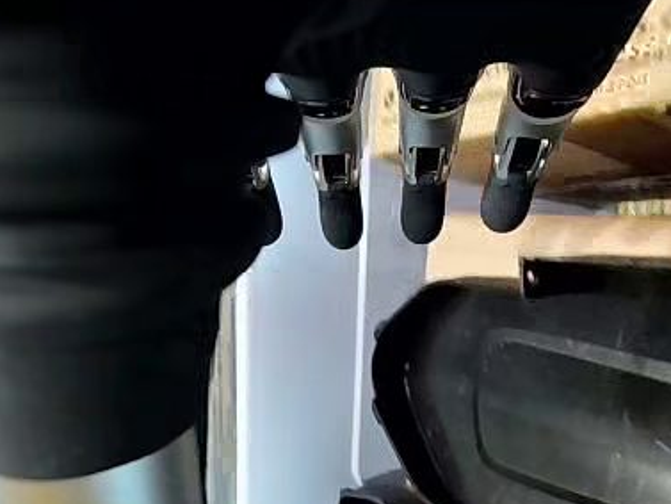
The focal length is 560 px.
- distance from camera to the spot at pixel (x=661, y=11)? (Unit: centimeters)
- The spot at pixel (x=661, y=11) sits about 17.2 cm away.
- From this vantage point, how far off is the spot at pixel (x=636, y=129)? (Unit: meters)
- The camera is 0.190 m from the spot at pixel (x=636, y=129).
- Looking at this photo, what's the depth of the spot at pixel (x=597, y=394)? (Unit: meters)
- It's 0.231 m away.
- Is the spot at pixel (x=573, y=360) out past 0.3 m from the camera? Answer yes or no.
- No.
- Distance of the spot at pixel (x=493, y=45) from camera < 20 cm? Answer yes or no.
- Yes.
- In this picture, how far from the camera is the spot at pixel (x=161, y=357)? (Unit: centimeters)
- The camera is 6.5 cm from the spot at pixel (x=161, y=357).
